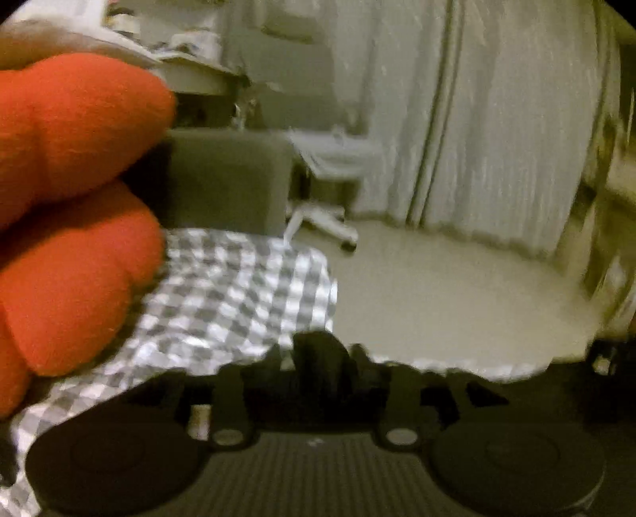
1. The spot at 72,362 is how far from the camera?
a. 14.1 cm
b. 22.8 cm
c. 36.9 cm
a.
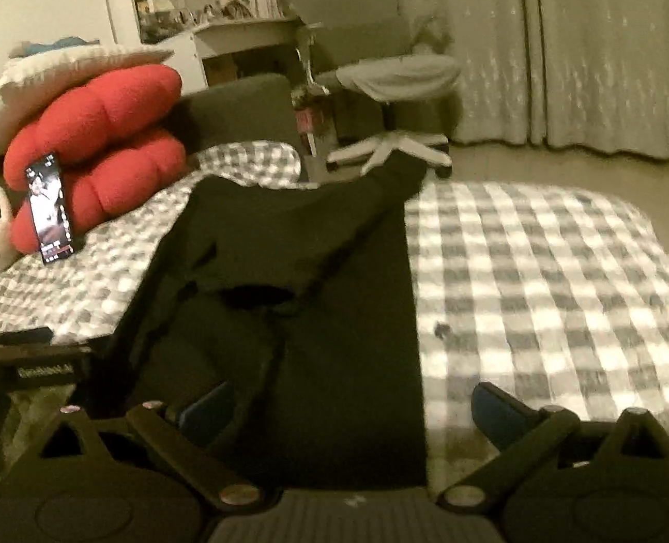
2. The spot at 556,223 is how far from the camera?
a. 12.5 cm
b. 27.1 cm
b.
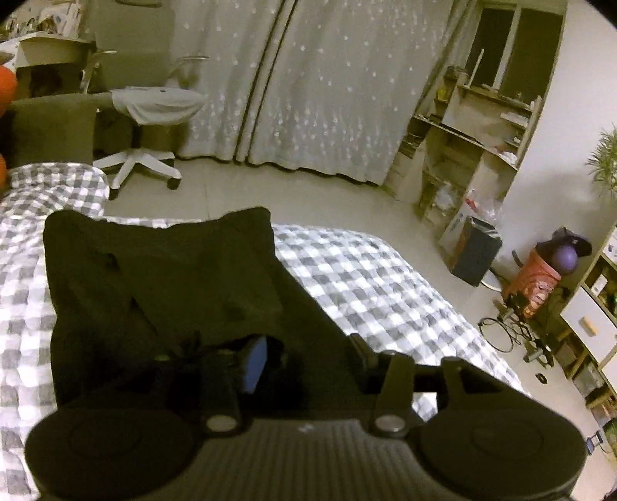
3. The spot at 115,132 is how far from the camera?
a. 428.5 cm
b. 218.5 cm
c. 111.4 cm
c.
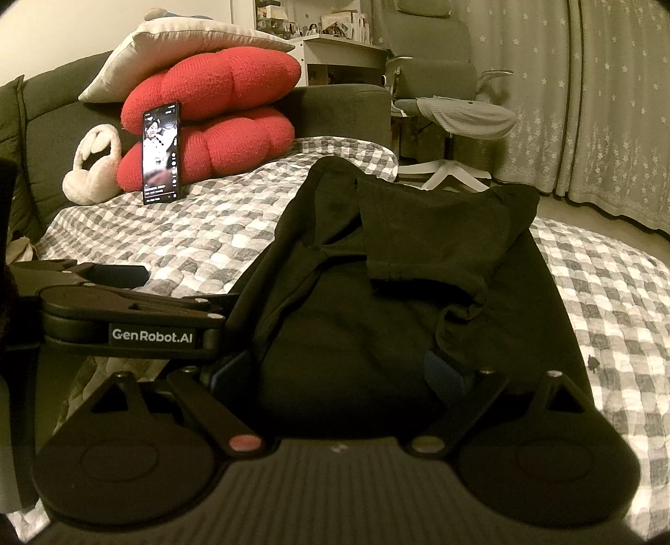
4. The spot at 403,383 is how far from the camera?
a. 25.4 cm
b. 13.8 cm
b.
